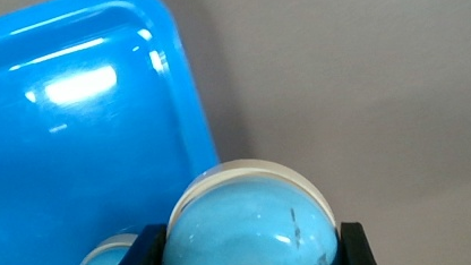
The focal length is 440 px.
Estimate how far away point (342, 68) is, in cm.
27.8
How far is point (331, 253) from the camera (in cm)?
13.2
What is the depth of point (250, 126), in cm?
28.4
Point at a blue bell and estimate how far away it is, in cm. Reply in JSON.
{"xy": [251, 259], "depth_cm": 12.2}
